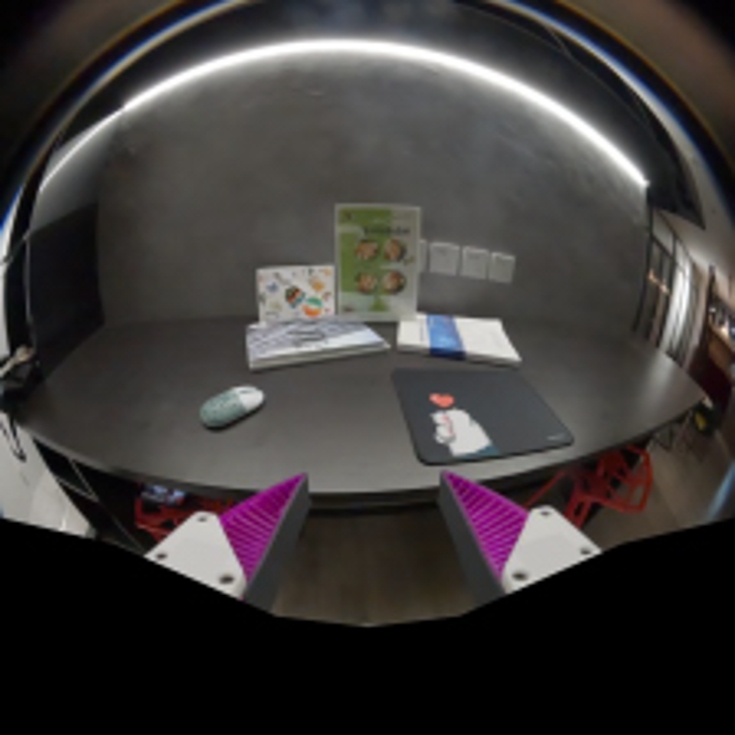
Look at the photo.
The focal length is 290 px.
Find a pale grey-green mouse. Give the pixel, then the depth in cm.
(231,408), 38.6 centimeters
Any dark round table in view? Answer yes or no.
yes
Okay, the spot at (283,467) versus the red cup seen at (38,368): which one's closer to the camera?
no red cup in this image
